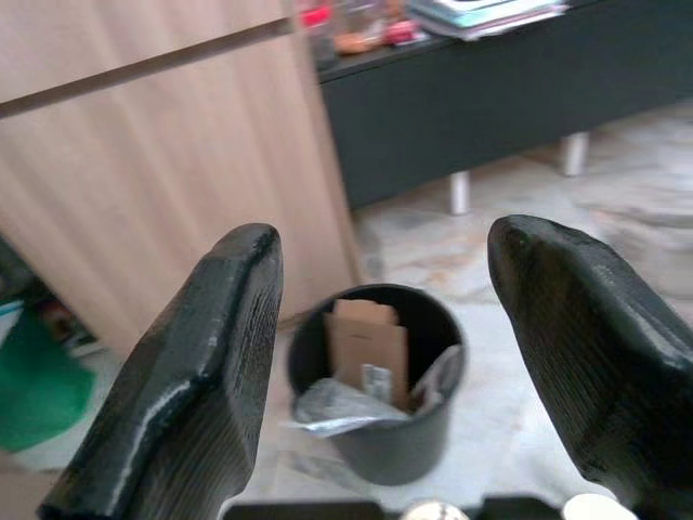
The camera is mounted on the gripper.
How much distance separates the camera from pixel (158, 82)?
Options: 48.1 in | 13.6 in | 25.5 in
25.5 in
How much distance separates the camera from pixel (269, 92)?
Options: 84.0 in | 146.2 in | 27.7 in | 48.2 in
27.7 in
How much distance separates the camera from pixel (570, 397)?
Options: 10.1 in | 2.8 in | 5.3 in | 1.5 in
2.8 in
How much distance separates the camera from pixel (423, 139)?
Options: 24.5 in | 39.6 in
39.6 in
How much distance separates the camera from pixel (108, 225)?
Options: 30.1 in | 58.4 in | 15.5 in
30.1 in
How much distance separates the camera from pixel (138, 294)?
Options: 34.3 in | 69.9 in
34.3 in
